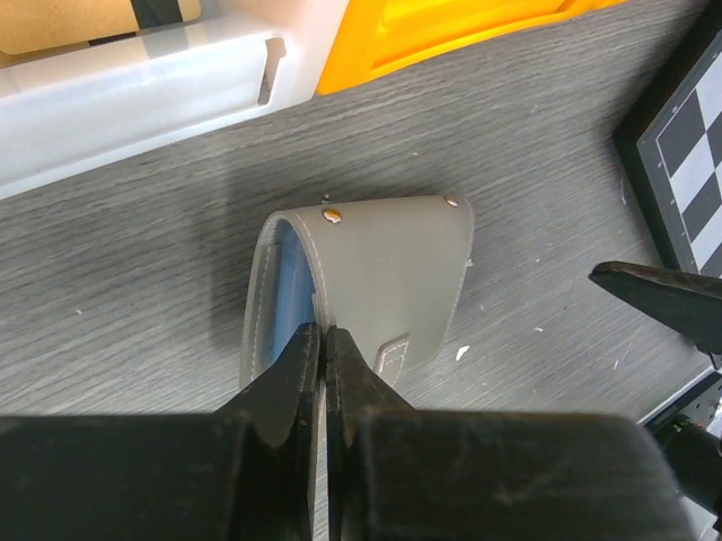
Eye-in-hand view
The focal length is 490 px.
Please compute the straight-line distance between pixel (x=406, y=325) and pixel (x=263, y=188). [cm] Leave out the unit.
7.3
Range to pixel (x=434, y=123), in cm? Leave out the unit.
20.7
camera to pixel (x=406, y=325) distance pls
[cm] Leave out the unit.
18.4
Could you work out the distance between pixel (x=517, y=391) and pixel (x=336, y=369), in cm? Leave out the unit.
25.2
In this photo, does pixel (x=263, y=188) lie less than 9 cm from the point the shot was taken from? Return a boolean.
False
